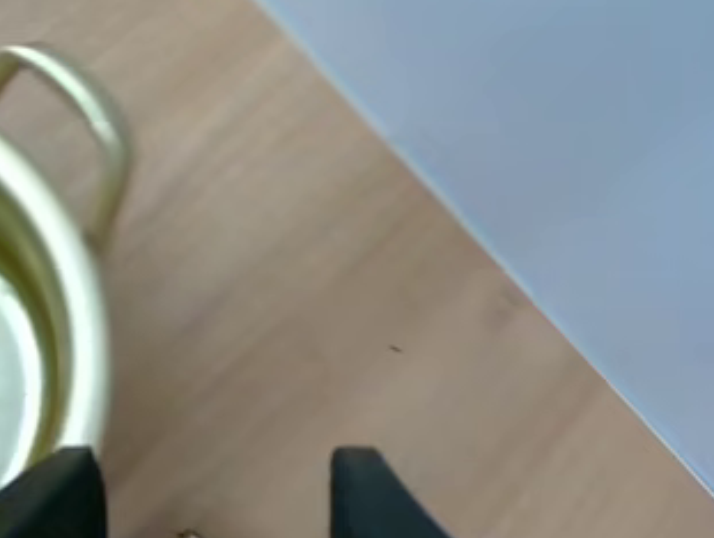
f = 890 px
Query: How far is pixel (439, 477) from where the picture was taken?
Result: 31.6 cm
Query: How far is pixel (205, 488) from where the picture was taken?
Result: 29.8 cm
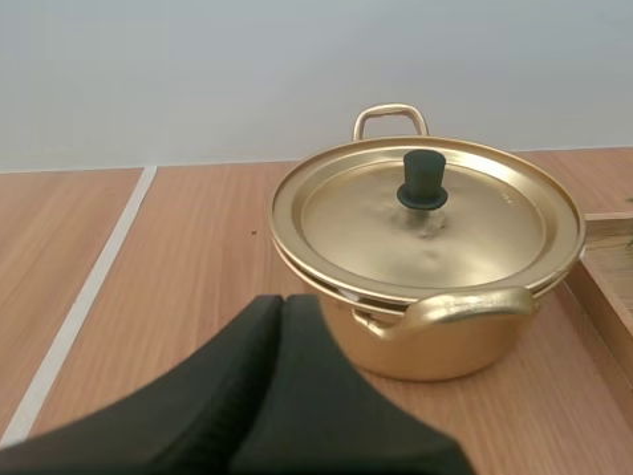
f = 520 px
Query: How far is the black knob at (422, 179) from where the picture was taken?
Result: 27.0 cm
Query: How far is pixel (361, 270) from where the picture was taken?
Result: 24.9 cm
